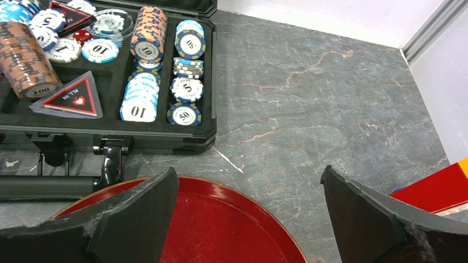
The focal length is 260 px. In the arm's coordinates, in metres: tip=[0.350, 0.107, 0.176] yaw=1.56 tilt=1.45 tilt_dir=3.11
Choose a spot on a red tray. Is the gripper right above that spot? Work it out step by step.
Red tray: pixel (232, 248)
Spot straight below the gripper: (220, 237)
Offset right in the image: about 0.013 m
Offset up in the image: about -0.012 m
Image right, in the arm's axes = (cos(yaw), sin(yaw)) = (cos(1.56), sin(1.56)) = (0.011, 1.000)
Image up, in the arm's axes = (-sin(yaw), cos(yaw)) = (-1.000, 0.011)
Move = offset right * image right + offset up * image up = 0.013 * (0.011, 1.000) + (-0.012) * (-1.000, 0.011) = (0.012, 0.013) m
New position = tip + move = (0.350, 0.107) + (0.012, 0.013) = (0.362, 0.120) m
Distance to move = sqrt(0.012^2 + 0.013^2) = 0.018 m
Lined up (within 0.02 m)? 0.018 < 0.02, so yes
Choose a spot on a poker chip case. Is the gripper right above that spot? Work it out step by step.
Poker chip case: pixel (156, 137)
Spot straight below the gripper: (220, 237)
Offset right in the image: about -0.080 m
Offset up in the image: about 0.089 m
Image right, in the arm's axes = (cos(yaw), sin(yaw)) = (cos(1.56), sin(1.56)) = (0.011, 1.000)
Image up, in the arm's axes = (-sin(yaw), cos(yaw)) = (-1.000, 0.011)
Move = offset right * image right + offset up * image up = -0.080 * (0.011, 1.000) + 0.089 * (-1.000, 0.011) = (-0.090, -0.079) m
New position = tip + move = (0.350, 0.107) + (-0.090, -0.079) = (0.260, 0.028) m
Distance to move = sqrt((-0.090)^2 + (-0.079)^2) = 0.120 m
Lined up (within 0.02 m)? 0.120 >= 0.02, so no
